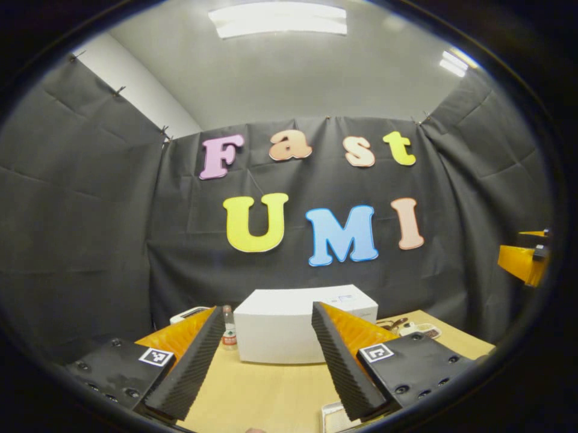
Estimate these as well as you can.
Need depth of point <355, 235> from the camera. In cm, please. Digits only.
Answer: 94.1
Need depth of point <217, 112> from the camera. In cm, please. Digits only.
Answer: 232.6
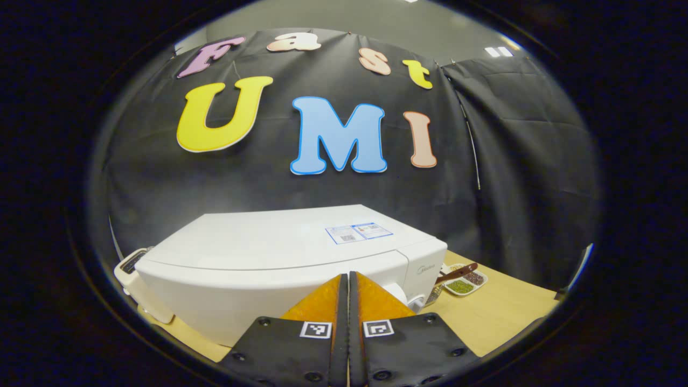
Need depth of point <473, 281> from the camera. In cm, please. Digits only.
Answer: 36.2
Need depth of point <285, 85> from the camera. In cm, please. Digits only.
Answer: 47.7
